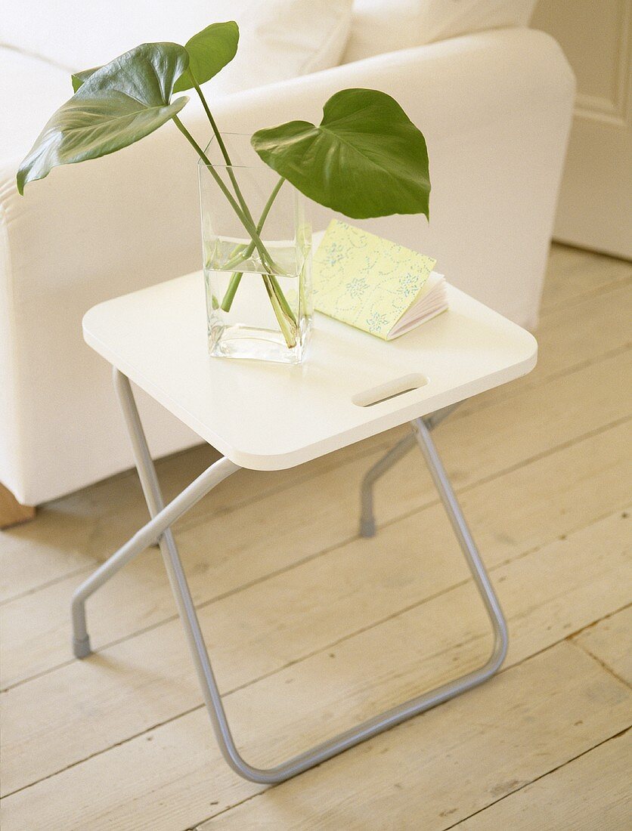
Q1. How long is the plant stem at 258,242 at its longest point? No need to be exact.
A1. 1 ft

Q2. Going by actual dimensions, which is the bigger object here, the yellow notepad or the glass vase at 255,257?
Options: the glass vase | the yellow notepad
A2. the glass vase

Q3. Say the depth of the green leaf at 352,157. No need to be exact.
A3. 4 ft

